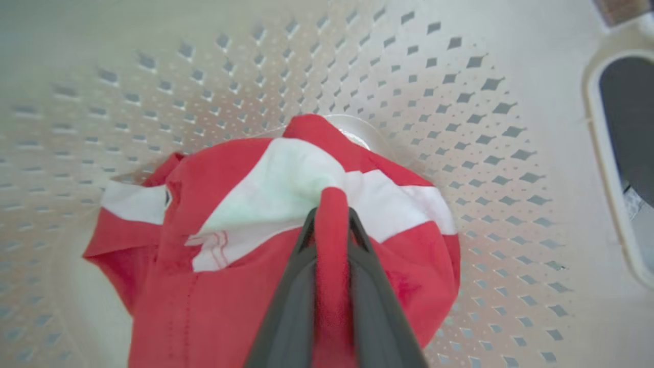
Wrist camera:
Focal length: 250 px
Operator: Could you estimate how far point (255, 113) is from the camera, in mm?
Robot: around 156 millimetres
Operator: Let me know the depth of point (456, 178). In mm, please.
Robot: around 159 millimetres
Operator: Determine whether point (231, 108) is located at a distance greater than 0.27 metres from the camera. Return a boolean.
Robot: false
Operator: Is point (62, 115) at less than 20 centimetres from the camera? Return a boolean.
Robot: true
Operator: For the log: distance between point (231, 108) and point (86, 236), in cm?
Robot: around 13.2 centimetres
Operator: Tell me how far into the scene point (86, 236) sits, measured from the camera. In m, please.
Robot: around 0.159 metres
